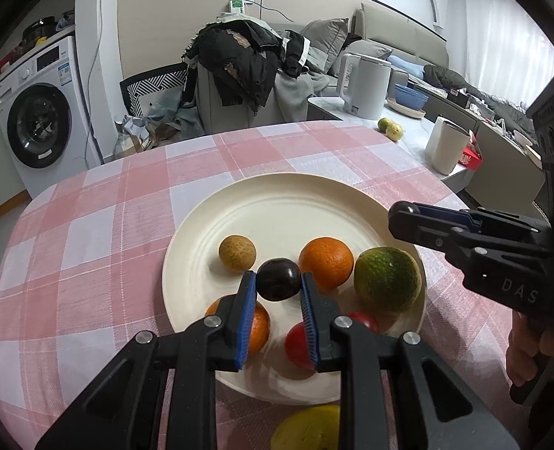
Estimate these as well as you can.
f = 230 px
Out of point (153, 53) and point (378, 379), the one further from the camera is point (153, 53).
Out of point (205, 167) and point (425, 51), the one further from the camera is point (425, 51).
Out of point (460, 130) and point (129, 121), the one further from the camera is point (129, 121).
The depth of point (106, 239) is 212mm.
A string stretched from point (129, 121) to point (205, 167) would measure 1284mm.
